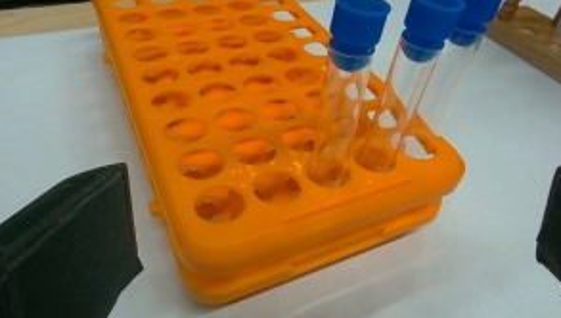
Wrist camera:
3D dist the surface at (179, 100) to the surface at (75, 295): 14.3 cm.
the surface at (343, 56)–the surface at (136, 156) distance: 15.0 cm.
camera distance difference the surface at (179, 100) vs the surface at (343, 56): 7.5 cm.
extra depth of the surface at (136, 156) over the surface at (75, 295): 16.6 cm.
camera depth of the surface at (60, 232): 6.5 cm.
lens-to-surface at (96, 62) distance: 30.2 cm.
